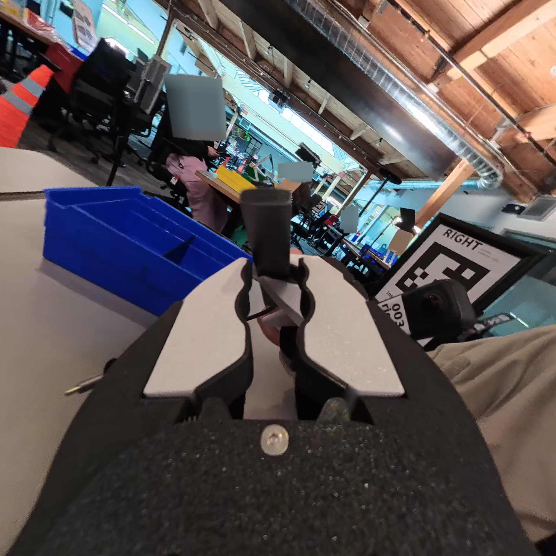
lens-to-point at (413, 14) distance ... 2.87 meters
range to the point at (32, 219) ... 0.38 meters
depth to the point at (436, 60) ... 3.12 meters
